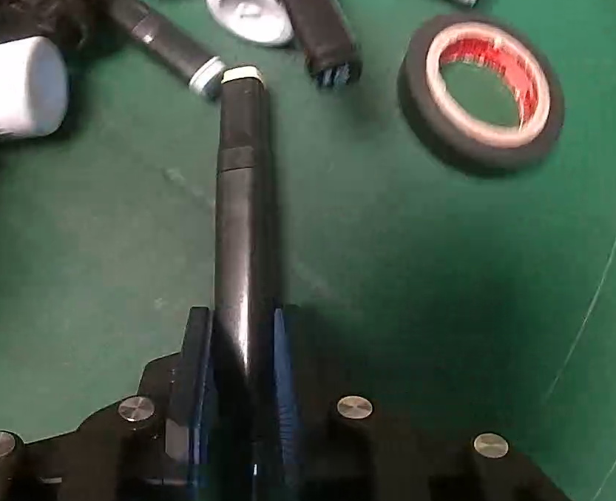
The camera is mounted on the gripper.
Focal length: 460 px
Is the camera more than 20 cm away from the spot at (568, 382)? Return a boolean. false
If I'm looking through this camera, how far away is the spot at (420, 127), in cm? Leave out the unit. 14.3
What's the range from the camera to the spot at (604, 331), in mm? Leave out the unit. 138
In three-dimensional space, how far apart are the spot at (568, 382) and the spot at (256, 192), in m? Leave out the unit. 0.123
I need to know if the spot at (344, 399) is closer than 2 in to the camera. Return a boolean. false
